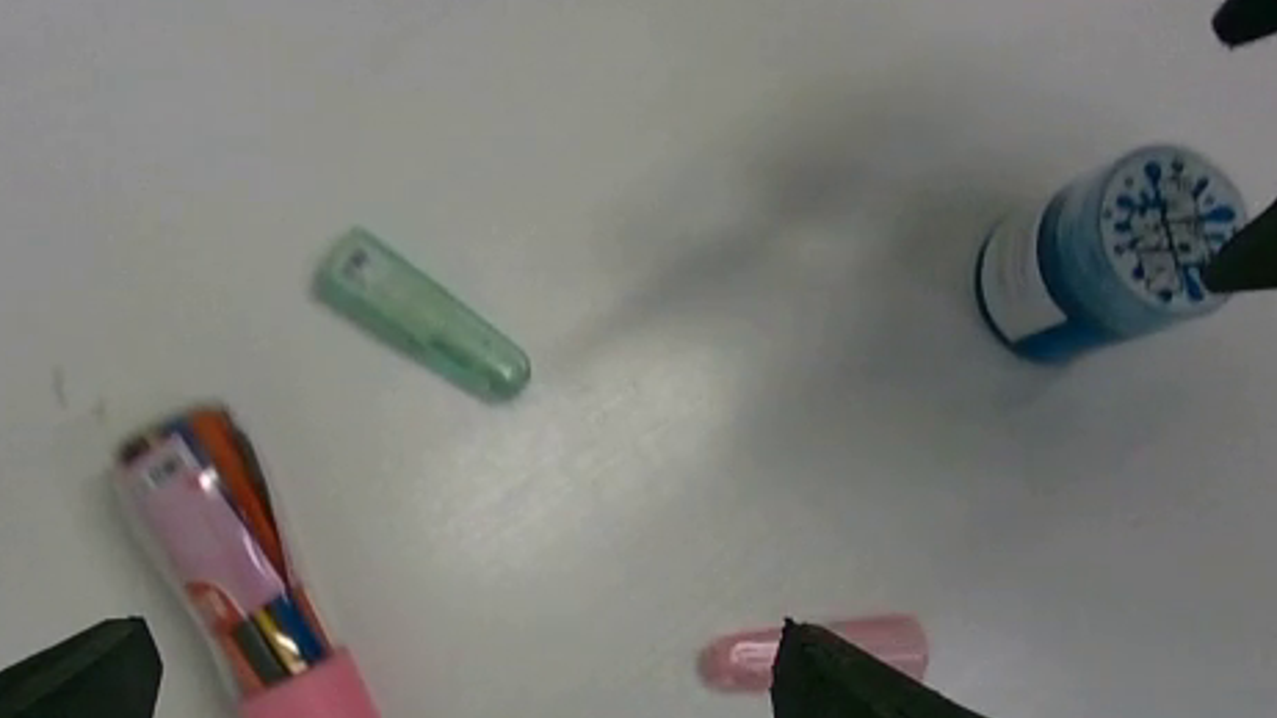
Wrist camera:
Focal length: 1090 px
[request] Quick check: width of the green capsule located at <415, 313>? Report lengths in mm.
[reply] 28
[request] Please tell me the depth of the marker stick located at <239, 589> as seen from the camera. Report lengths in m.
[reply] 0.345
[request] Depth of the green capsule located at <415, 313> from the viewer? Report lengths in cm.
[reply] 38.8
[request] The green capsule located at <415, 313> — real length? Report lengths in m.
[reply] 0.085
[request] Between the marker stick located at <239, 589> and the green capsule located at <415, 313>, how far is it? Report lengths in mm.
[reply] 118
